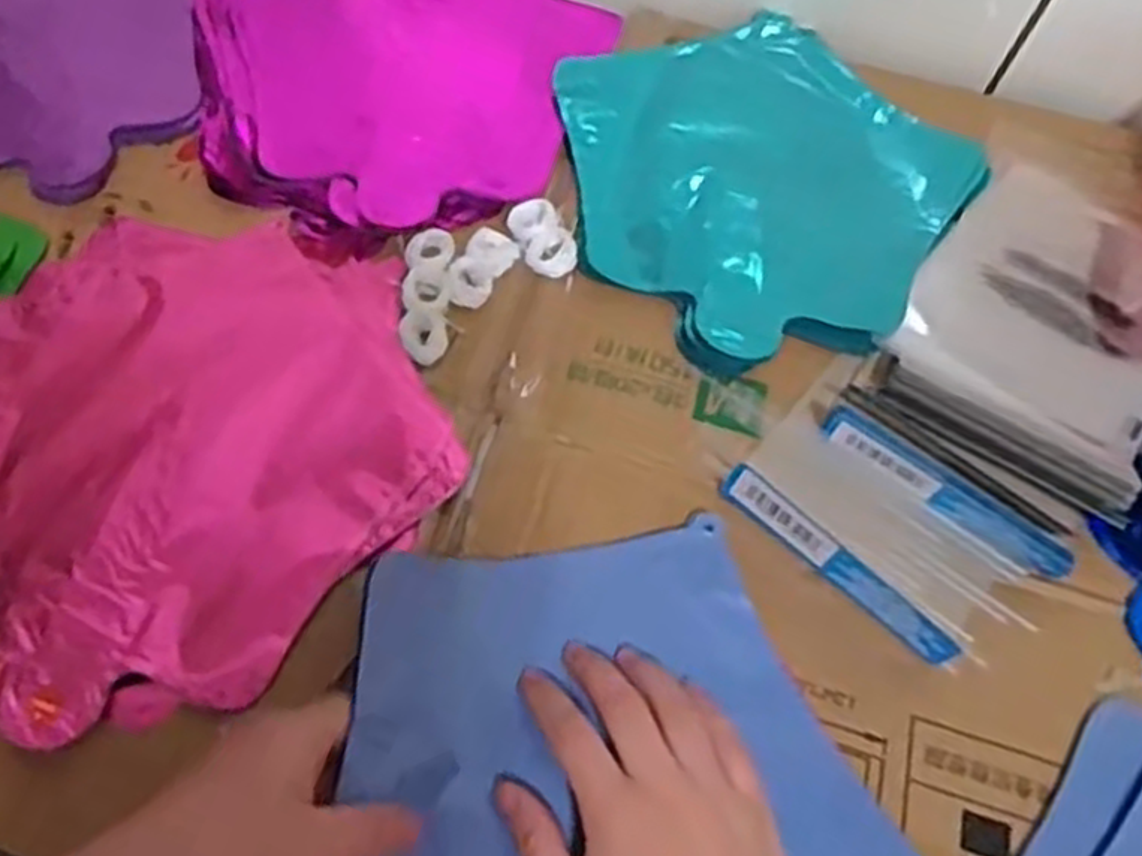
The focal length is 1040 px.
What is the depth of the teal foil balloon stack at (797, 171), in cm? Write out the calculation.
Opposite edges: (573, 171), (990, 171)
True span ≈ 23.1 cm
Apparent span = 990 - 573 = 417 px
Distance = focal length × true span / apparent span = 1040 × 23.1 / 417 = 57.6 cm
